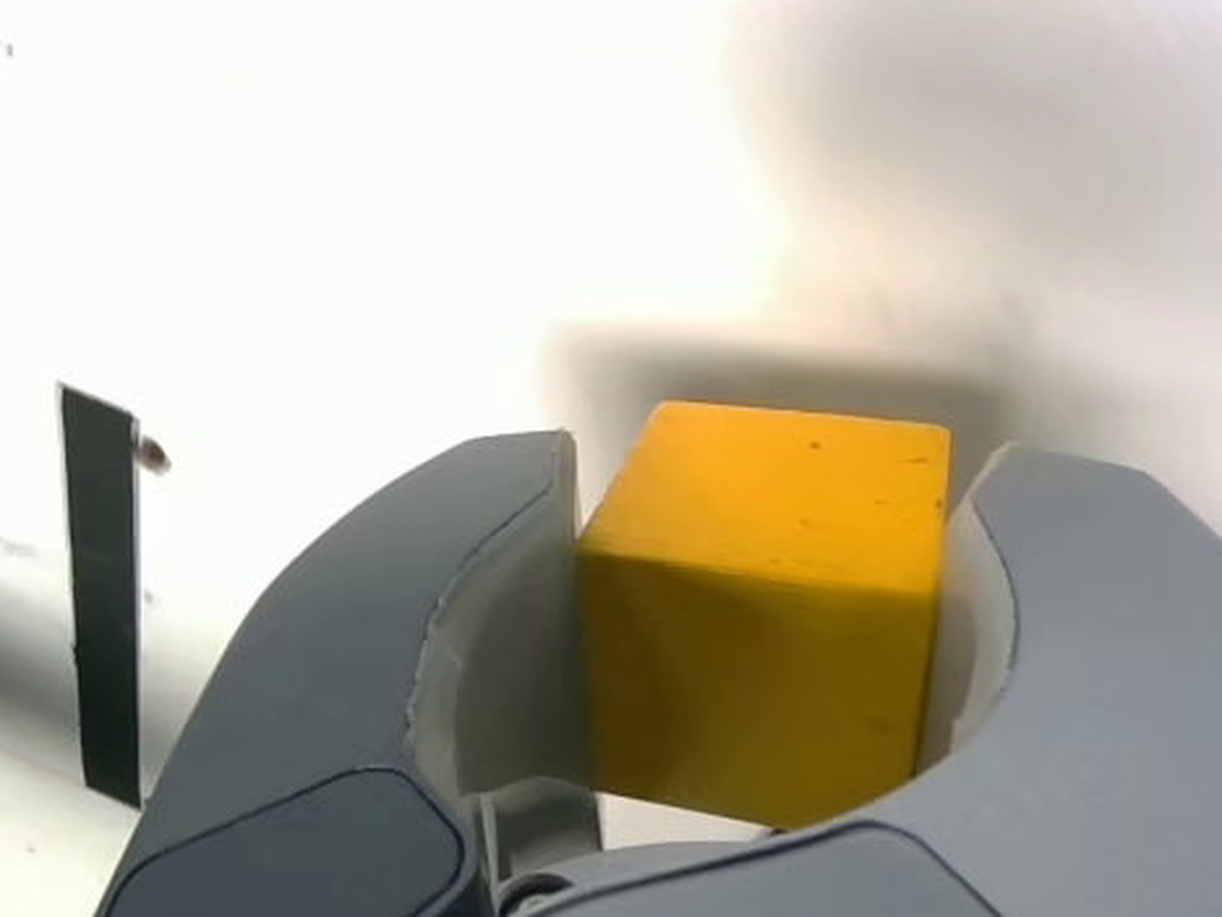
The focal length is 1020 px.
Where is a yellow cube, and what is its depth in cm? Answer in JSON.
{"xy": [774, 612], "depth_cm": 10.6}
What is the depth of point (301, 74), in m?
0.18
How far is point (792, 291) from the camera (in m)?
0.17
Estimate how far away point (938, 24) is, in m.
0.15
